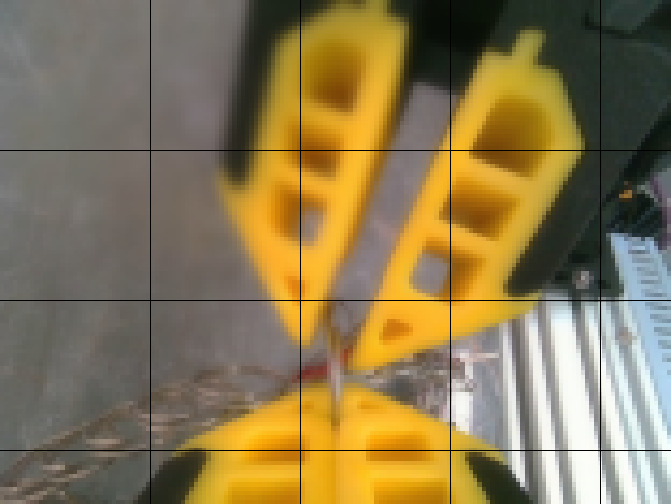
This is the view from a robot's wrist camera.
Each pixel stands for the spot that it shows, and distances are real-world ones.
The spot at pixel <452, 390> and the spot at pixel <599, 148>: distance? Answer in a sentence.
The distance from the spot at pixel <452, 390> to the spot at pixel <599, 148> is 9.2 in.
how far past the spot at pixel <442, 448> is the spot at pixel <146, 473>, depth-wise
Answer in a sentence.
The spot at pixel <146, 473> is more remote from the camera than the spot at pixel <442, 448> by 6.6 in.
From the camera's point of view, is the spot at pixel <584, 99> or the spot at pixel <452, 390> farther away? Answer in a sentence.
Out of the spot at pixel <452, 390> and the spot at pixel <584, 99>, the one further from the camera is the spot at pixel <452, 390>.
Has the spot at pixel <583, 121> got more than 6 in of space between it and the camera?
No
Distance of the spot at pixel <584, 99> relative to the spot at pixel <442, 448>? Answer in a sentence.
Measured in 3D, the distance from the spot at pixel <442, 448> to the spot at pixel <584, 99> is 2.3 in.
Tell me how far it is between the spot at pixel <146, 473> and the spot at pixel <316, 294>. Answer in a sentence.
The spot at pixel <146, 473> and the spot at pixel <316, 294> sit about 8.6 in from each other.
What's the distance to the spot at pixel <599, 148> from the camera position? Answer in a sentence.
In camera coordinates, the spot at pixel <599, 148> has a depth of 2.4 in.
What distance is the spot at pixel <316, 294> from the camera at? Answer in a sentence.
In camera coordinates, the spot at pixel <316, 294> has a depth of 3.1 in.
